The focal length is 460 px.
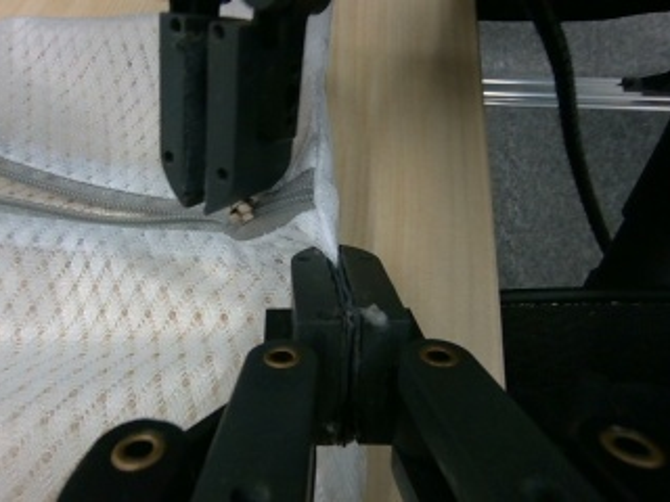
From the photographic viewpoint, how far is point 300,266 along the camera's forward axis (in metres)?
0.096

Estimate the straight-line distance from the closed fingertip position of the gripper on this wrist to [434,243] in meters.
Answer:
0.035

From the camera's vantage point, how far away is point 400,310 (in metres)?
0.079

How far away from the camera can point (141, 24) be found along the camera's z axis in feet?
0.561

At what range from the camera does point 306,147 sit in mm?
144

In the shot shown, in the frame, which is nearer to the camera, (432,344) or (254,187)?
(432,344)

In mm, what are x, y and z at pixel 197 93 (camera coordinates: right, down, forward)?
(-32, -37, 104)

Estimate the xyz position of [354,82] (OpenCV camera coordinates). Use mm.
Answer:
(7, -61, 166)

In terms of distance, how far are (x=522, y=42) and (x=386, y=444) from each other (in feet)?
4.045

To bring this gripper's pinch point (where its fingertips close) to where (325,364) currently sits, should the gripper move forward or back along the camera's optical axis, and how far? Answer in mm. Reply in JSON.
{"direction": "back", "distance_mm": 36}

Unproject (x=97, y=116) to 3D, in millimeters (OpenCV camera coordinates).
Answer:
(-84, -48, 153)

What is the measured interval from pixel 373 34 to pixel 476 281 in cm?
11.0

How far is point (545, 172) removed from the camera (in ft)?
3.133

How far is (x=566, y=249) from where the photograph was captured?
0.870m

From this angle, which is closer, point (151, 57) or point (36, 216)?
point (36, 216)

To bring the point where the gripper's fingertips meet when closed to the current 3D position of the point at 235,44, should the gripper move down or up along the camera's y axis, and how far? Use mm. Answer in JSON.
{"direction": "up", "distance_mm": 50}

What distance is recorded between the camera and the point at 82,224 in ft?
0.428

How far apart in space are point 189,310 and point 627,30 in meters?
1.418

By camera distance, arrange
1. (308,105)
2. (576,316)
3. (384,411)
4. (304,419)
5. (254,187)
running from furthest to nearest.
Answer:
(576,316), (308,105), (254,187), (384,411), (304,419)

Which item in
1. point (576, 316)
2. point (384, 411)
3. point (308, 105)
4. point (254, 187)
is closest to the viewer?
point (384, 411)

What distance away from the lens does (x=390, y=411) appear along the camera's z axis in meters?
0.079

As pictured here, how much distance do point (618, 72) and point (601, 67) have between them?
3.6cm

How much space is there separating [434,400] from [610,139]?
3.732ft

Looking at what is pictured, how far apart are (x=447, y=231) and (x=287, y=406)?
3.43 inches

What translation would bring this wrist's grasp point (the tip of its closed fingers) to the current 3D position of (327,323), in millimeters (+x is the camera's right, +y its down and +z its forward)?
(-1, 5, -37)

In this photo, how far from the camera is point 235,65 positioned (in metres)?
0.094

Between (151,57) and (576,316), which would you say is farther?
(576,316)
